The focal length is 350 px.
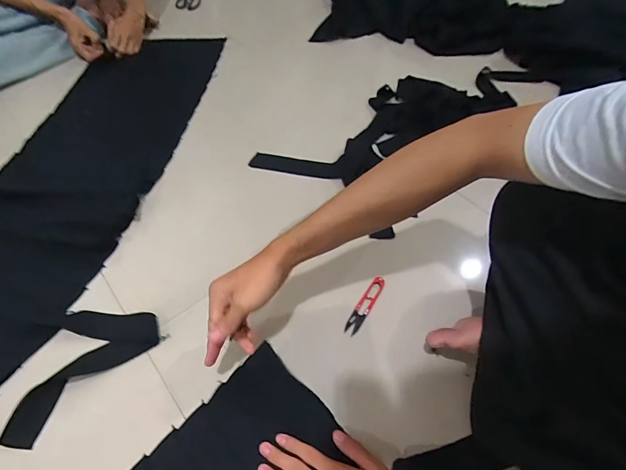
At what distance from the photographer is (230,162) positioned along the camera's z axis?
2.398ft

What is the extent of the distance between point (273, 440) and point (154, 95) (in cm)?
100.7

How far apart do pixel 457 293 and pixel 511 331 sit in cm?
14.4

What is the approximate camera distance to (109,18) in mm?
979

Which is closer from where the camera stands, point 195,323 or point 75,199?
point 195,323

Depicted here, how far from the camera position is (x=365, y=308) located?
1.780ft

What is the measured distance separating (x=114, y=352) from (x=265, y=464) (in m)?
0.272

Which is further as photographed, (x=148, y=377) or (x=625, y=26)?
(x=625, y=26)

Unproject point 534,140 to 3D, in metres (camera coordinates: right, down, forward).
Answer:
(0.188, -0.079, 0.330)

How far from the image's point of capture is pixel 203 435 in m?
0.429

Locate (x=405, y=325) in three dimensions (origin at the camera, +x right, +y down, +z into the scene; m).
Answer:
(0.137, 0.137, 0.532)

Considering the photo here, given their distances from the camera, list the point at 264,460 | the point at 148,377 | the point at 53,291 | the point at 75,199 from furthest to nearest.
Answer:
the point at 75,199 → the point at 53,291 → the point at 148,377 → the point at 264,460

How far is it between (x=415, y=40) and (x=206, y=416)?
1.003m

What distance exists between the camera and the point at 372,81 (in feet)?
3.487

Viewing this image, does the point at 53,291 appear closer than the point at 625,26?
Yes

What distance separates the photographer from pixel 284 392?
45.7cm

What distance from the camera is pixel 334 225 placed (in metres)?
0.408

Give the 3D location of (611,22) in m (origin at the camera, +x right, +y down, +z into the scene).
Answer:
(0.714, -0.508, 0.973)

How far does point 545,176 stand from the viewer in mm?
328

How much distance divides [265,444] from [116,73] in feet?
3.373

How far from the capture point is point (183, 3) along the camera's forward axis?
115.4 centimetres

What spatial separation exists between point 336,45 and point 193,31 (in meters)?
0.568

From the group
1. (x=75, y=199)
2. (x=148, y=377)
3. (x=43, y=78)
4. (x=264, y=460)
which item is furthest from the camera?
(x=43, y=78)
